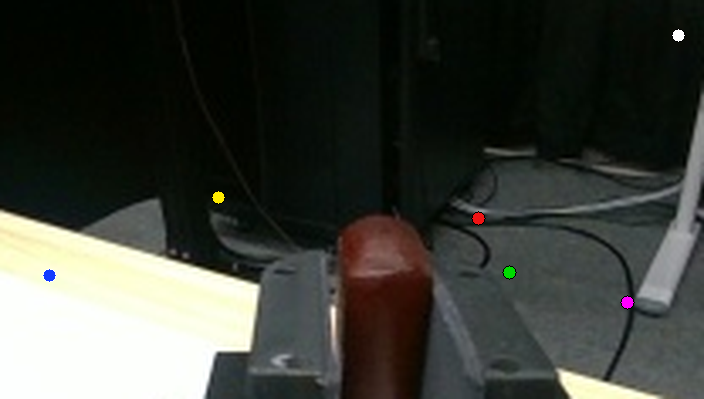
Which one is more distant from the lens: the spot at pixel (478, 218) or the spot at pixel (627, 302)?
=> The spot at pixel (478, 218), it's more distant.
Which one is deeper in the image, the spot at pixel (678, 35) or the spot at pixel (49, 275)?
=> The spot at pixel (678, 35) sits farther back.
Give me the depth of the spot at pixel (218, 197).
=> Its depth is about 1.71 m.
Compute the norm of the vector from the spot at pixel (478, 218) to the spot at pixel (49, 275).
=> It's about 1.63 m.
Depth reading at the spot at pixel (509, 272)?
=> Maybe 1.81 m.
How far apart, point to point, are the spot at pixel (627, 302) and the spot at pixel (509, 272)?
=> About 0.27 m apart.
